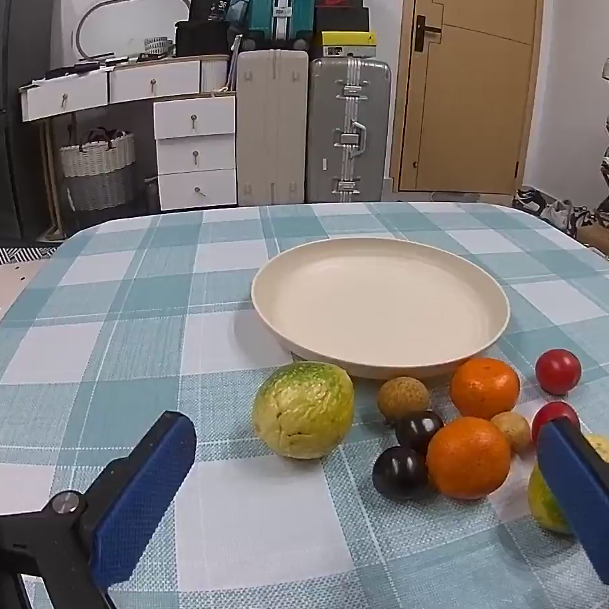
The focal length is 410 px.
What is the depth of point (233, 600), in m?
0.128
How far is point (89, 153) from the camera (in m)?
1.321
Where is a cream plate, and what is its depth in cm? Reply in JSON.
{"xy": [381, 308], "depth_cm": 33.3}
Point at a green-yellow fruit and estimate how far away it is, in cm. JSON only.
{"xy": [303, 407], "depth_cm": 18.1}
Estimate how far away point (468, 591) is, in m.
0.138
